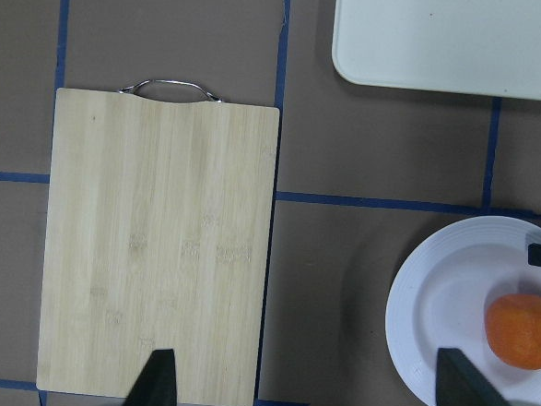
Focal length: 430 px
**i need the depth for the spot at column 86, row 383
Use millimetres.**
478 millimetres

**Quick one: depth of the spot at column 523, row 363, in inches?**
16.9 inches

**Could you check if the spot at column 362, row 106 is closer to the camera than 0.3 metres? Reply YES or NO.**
NO

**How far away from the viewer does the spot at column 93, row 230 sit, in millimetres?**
470 millimetres

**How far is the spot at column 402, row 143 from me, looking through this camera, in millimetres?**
475 millimetres

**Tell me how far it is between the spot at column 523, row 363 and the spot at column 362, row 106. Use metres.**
0.313 metres

